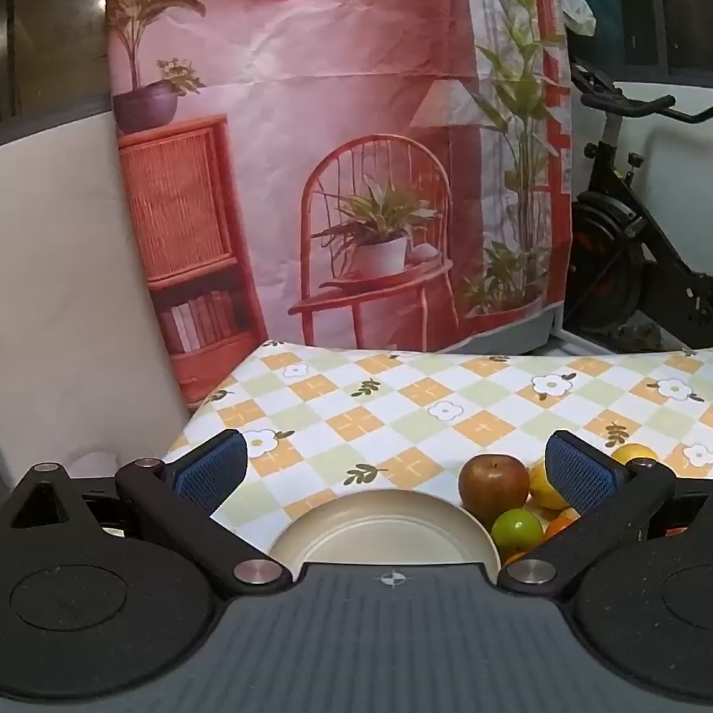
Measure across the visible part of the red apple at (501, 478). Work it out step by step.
Physical span: about 6.8 cm
Edges: (463, 506), (523, 463)
Span in pixels = sqrt((523 - 463)^2 + (506 - 463)^2) = 74 px
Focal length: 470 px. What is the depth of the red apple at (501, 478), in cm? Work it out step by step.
Depth = focal length * physical span / span in pixels = 470 * 6.8 / 74 = 43.2 cm
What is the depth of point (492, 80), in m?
1.108
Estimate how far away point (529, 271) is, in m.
1.416
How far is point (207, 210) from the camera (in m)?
0.837
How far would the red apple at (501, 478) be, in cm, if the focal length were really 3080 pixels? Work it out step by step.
Depth = focal length * physical span / span in pixels = 3080 * 6.8 / 74 = 283.0 cm
